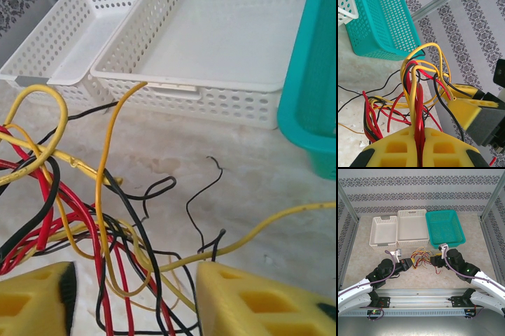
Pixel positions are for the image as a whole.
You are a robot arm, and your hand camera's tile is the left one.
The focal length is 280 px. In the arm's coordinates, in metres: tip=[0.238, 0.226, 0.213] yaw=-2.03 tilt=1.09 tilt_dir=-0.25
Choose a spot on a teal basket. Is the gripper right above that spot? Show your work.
Teal basket: at (323, 105)
Going straight down, the gripper lands at: (216, 325)
Offset right in the image ≈ 0.158 m
Offset up in the image ≈ 0.210 m
Image right, in the arm's axes = (cos(yaw), sin(yaw)) = (cos(-2.03), sin(-2.03)) = (-0.443, -0.896)
Image up, in the arm's axes = (-sin(yaw), cos(yaw)) = (0.896, -0.443)
Move = offset right × image right + offset up × image up = 0.158 × (-0.443, -0.896) + 0.210 × (0.896, -0.443) = (0.118, -0.235) m
Target = tip + move = (0.238, 0.226) + (0.118, -0.235) = (0.356, -0.009) m
Distance to move = √(0.118² + (-0.235)²) = 0.263 m
Lined up (within 0.02 m)? 0.263 ≥ 0.02, so no
